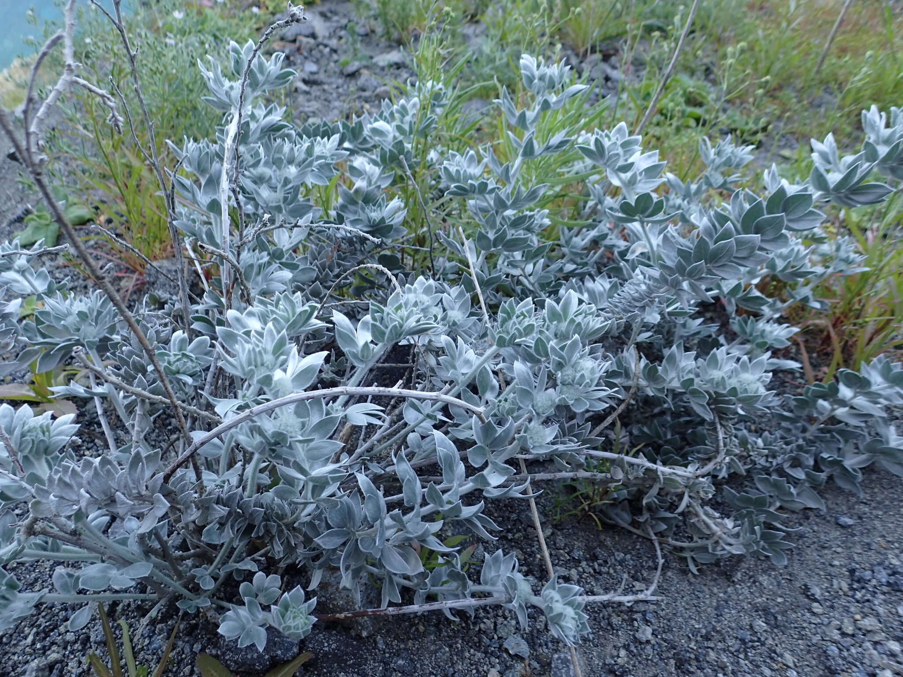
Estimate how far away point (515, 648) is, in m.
0.51
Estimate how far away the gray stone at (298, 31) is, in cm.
155.1
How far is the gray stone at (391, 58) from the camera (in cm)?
147.9
